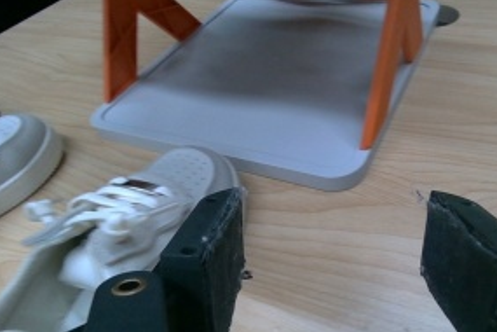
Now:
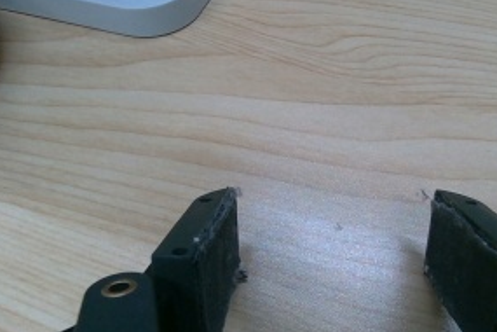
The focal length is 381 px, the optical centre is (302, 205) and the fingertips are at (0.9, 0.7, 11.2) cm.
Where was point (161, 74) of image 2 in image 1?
[347, 218]
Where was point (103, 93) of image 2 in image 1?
[313, 232]
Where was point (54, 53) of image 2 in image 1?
[277, 202]
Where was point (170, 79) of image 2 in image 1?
[353, 222]
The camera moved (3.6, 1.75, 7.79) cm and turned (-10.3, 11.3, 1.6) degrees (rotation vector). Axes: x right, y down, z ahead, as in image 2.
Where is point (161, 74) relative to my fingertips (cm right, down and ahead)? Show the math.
Match in image 1: (347, 218)
Lens distortion: small
With the camera's turn undone = (347, 218) rotated by (10.3, -11.3, -1.6) degrees = (271, 149)
Shift in x = 271 - 161 = 110 px
Pixels from centre = 271 - 302 = -31 px
Depth = (focal length * move right - pixels from centre * move ahead) / shift = (381 * 3.6 - (-31) * 7.79) / 110 = (1371.6 - (-241.49)) / 110 = 1613.09 / 110 = 14.7 cm
Right of the camera = (x - centre x) * depth / focal length = (161 - 302) * 14.7 / 381 = -5.4 cm
Down from the camera = (y - centre y) * depth / focal length = (74 - 205) * 14.7 / 381 = -5.1 cm
Offset = (right, down, depth) - fingertips = (-5.4, -5.1, 14.7) - (0.9, 0.7, 11.2) = (-6.3, -5.8, 3.5) cm
Would the fingertips close on that exact spot? no
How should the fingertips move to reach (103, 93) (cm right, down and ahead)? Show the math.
Match in image 1: (313, 232)
Lens distortion: small
With the camera's turn undone = (313, 232) rotated by (10.3, -11.3, -1.6) degrees = (237, 164)
Shift in x = 237 - 103 = 134 px
Pixels from centre = 237 - 302 = -65 px
Depth = (focal length * move right - pixels from centre * move ahead) / shift = (381 * 3.6 - (-65) * 7.79) / 134 = (1371.6 - (-506.35)) / 134 = 1877.95 / 134 = 14.0 cm
Right of the camera = (x - centre x) * depth / focal length = (103 - 302) * 14.0 / 381 = -7.3 cm
Down from the camera = (y - centre y) * depth / focal length = (93 - 205) * 14.0 / 381 = -4.1 cm
Offset = (right, down, depth) - fingertips = (-7.3, -4.1, 14.0) - (0.9, 0.7, 11.2) = (-8.2, -4.8, 2.8) cm
Would the fingertips close on that exact spot? no
